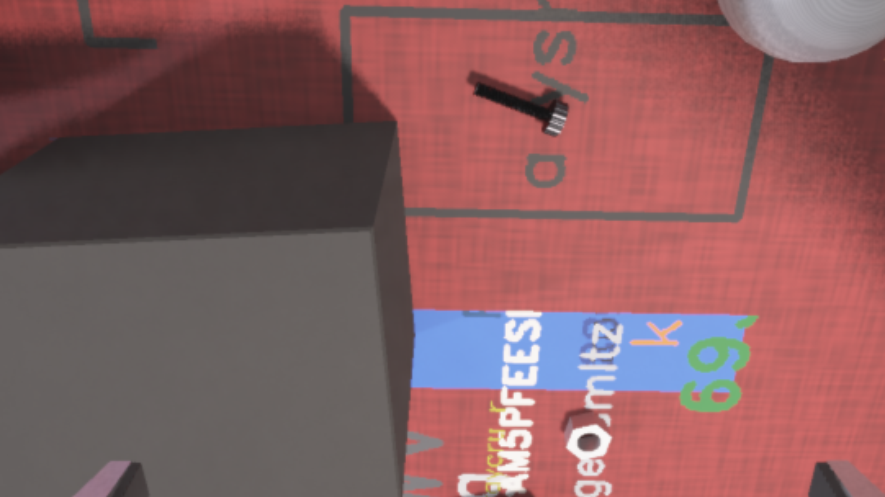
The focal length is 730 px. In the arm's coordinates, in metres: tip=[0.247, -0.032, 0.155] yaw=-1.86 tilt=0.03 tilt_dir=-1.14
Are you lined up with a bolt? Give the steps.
Bolt: at (530, 108)
Going straight down, the gripper lands at: (461, 154)
Error right in the picture ≈ 0.024 m
Error up in the picture ≈ 0.019 m
Picture right, in the arm's axes = (cos(yaw), sin(yaw)) = (cos(-1.86), sin(-1.86)) = (-0.285, -0.958)
Picture up, in the arm's axes = (-sin(yaw), cos(yaw)) = (0.958, -0.285)
Move = error right × picture right + error up × picture up = 0.024 × (-0.285, -0.958) + 0.019 × (0.958, -0.285) = (0.011, -0.028) m
New position = tip + move = (0.247, -0.032) + (0.011, -0.028) = (0.258, -0.060) m
Length of the move = √(0.011² + (-0.028)²) = 0.030 m
Lined up (within 0.02 m)? 0.030 ≥ 0.02, so no
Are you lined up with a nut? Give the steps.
Nut: at (589, 443)
Going straight down, the gripper lands at: (461, 154)
Error right in the picture ≈ 0.051 m
Error up in the picture ≈ -0.127 m
Picture right, in the arm's axes = (cos(yaw), sin(yaw)) = (cos(-1.86), sin(-1.86)) = (-0.285, -0.958)
Picture up, in the arm's axes = (-sin(yaw), cos(yaw)) = (0.958, -0.285)
Move = error right × picture right + error up × picture up = 0.051 × (-0.285, -0.958) + (-0.127) × (0.958, -0.285) = (-0.136, -0.013) m
New position = tip + move = (0.247, -0.032) + (-0.136, -0.013) = (0.111, -0.045) m
Length of the move = √((-0.136)² + (-0.013)²) = 0.137 m
Lined up (within 0.02 m)? 0.137 ≥ 0.02, so no
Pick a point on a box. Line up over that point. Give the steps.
Box: at (184, 314)
Going straight down, the gripper lands at: (461, 154)
Error right in the picture ≈ -0.069 m
Error up in the picture ≈ -0.009 m
Picture right, in the arm's axes = (cos(yaw), sin(yaw)) = (cos(-1.86), sin(-1.86)) = (-0.285, -0.958)
Picture up, in the arm's axes = (-sin(yaw), cos(yaw)) = (0.958, -0.285)
Move = error right × picture right + error up × picture up = -0.069 × (-0.285, -0.958) + (-0.009) × (0.958, -0.285) = (0.011, 0.069) m
New position = tip + move = (0.247, -0.032) + (0.011, 0.069) = (0.258, 0.037) m
Length of the move = √(0.011² + 0.069²) = 0.070 m
Lined up already (within 0.02 m)? 0.070 ≥ 0.02, so no
